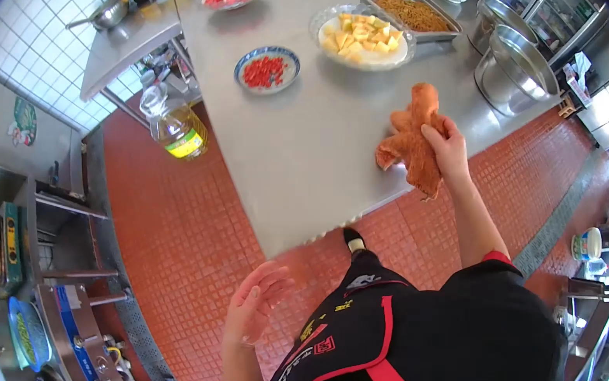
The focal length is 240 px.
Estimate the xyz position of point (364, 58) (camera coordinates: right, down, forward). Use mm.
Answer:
(153, -341, 537)

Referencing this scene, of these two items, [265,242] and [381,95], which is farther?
[381,95]

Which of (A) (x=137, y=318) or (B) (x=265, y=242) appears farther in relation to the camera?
(A) (x=137, y=318)

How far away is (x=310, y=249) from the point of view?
125.3cm

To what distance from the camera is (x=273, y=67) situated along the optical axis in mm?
601

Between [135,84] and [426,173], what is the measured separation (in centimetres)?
286.1

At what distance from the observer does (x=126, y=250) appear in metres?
1.32

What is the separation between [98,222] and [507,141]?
3329 millimetres

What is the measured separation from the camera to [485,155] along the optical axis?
1.36 metres

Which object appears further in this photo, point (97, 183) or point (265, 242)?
point (97, 183)

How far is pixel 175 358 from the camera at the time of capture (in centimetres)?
113.4

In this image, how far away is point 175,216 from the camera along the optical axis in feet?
4.43

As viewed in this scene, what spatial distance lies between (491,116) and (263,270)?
83.2cm

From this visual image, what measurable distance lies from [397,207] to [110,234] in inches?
78.88

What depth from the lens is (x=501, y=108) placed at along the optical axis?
58.7cm

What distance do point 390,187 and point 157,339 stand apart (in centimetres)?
167.6

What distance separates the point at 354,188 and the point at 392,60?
365mm

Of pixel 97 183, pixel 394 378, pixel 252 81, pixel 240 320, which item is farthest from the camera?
pixel 97 183

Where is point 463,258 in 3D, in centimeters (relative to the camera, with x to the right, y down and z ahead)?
(27.6, 11.0, 33.9)

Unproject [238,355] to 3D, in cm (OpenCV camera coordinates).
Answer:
(-10.4, 25.3, 30.0)

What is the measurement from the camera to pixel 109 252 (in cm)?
129.8

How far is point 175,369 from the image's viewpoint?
111.5cm

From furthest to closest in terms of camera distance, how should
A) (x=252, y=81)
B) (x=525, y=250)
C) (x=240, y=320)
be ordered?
(x=525, y=250), (x=252, y=81), (x=240, y=320)
